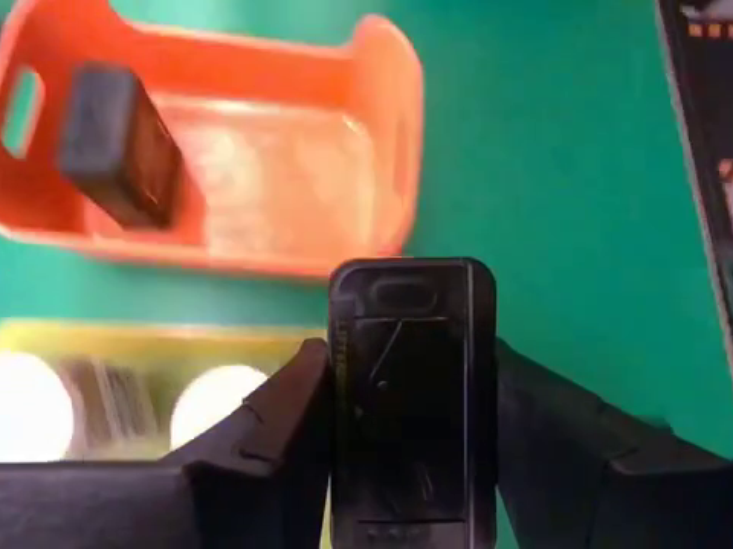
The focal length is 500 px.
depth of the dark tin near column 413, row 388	90 mm
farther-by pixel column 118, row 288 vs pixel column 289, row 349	44 mm
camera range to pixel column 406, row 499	88 mm
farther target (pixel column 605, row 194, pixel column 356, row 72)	pixel column 605, row 194
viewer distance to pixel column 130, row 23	279 mm
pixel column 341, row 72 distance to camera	302 mm
